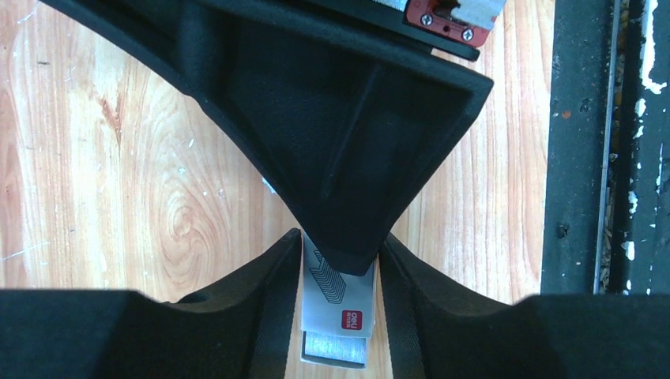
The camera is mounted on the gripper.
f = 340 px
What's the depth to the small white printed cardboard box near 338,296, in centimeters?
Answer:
~13.9 cm
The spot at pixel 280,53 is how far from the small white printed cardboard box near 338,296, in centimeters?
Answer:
~9.7 cm
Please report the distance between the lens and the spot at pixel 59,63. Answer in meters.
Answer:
~0.170 m
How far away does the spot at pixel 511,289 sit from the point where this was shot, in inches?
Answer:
~5.8 in
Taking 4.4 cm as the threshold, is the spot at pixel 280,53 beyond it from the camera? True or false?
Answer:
true
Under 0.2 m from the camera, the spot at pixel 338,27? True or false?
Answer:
true
